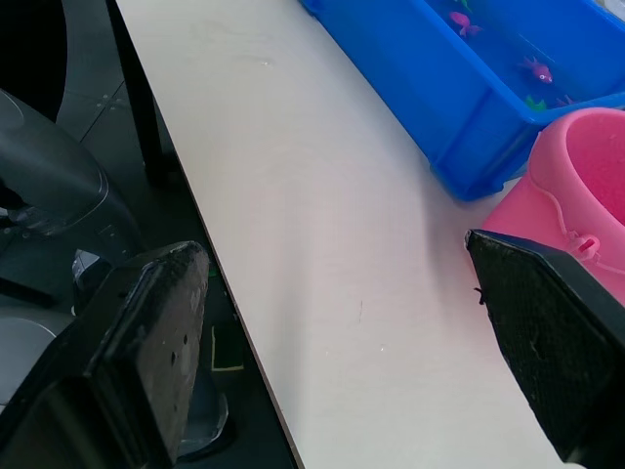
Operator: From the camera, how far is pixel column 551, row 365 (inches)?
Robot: Approximately 2.7 inches.
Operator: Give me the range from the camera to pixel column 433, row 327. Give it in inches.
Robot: Looks like 8.7 inches.
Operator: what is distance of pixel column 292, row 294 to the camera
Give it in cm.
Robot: 21.8 centimetres.
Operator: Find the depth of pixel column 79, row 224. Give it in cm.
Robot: 43.6 centimetres from the camera.
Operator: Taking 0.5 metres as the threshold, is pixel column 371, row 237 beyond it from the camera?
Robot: no
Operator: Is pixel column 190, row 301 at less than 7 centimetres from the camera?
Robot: no
